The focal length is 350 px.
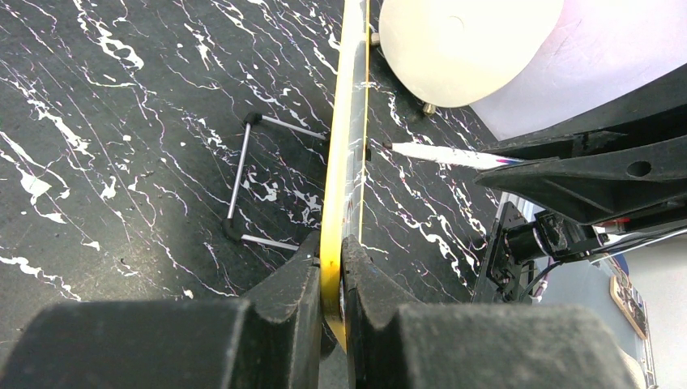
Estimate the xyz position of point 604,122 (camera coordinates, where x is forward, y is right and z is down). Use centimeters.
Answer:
(18.9, 14.6, -4.1)

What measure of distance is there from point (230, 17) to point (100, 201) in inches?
11.40

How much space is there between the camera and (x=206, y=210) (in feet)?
1.100

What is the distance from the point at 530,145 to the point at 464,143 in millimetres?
491

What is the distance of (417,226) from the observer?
0.504 meters

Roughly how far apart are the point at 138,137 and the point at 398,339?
354 millimetres

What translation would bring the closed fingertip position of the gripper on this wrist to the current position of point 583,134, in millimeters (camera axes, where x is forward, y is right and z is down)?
(46, 142, -53)

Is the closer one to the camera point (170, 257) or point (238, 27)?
point (170, 257)

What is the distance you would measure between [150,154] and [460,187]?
0.482 metres

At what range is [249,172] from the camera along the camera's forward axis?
377 millimetres

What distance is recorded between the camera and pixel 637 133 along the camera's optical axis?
189 mm

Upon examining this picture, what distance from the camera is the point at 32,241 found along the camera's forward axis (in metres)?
0.251

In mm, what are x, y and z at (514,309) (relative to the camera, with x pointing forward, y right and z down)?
(34, 17, 11)

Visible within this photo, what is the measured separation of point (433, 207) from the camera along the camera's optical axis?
1.781 feet

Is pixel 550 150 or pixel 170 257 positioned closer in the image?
pixel 550 150

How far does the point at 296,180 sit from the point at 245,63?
0.161 m

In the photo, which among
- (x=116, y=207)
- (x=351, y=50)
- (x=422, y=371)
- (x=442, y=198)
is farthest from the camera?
(x=442, y=198)

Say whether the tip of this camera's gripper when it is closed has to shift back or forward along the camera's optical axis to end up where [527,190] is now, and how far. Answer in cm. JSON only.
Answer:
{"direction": "forward", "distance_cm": 7.2}

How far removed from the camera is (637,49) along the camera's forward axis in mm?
595

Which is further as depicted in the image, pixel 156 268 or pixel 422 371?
pixel 156 268

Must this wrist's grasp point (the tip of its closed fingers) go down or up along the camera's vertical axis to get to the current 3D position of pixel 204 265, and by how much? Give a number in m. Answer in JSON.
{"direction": "down", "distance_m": 0.043}

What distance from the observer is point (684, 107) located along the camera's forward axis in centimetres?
16.8

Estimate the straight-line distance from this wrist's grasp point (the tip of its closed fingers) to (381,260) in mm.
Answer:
302

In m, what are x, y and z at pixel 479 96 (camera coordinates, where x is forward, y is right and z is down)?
(0.539, 0.220, -0.158)

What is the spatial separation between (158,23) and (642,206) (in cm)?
45.6

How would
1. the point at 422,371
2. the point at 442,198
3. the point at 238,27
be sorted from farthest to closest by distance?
the point at 442,198 > the point at 238,27 > the point at 422,371

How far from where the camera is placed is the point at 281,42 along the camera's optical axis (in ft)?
1.585
